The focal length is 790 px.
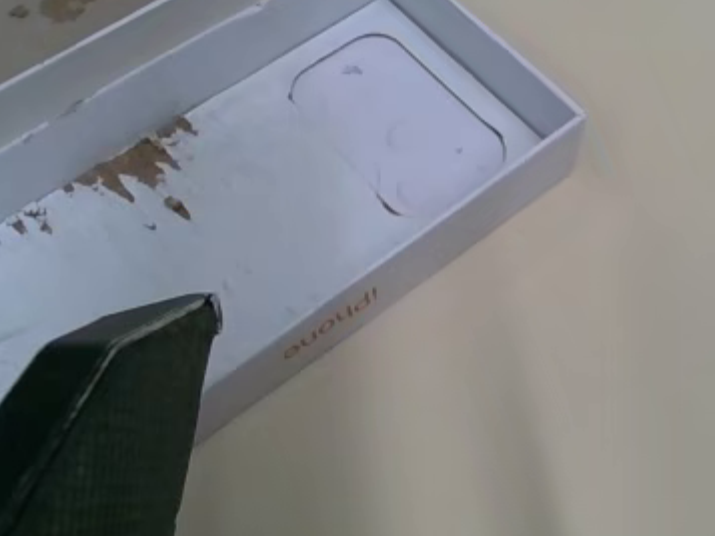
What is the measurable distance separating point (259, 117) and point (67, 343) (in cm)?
17.5

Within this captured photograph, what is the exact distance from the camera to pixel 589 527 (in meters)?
0.19

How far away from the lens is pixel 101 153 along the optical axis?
0.24 meters

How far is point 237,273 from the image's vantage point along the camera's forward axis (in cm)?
22.1

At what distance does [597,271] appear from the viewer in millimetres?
220

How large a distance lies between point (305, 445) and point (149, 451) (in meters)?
0.13

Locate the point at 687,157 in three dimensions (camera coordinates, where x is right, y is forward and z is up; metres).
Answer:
(0.102, 0.234, 0.035)

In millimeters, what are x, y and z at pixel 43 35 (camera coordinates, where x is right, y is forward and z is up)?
(-104, 275, 78)

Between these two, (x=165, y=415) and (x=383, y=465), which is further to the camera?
(x=383, y=465)

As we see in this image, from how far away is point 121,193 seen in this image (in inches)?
9.30

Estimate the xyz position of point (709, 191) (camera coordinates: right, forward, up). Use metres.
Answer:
(0.106, 0.227, 0.023)

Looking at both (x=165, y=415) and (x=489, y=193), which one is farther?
(x=489, y=193)

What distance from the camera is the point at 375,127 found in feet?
0.80

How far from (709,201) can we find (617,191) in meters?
0.03

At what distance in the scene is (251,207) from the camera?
0.23 metres

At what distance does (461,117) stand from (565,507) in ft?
0.40

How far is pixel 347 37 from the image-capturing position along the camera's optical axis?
0.26 meters

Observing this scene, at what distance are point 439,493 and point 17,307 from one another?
0.404ft

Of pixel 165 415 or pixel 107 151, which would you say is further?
pixel 107 151

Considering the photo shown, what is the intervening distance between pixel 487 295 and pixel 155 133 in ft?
0.36

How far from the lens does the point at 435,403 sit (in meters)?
0.21
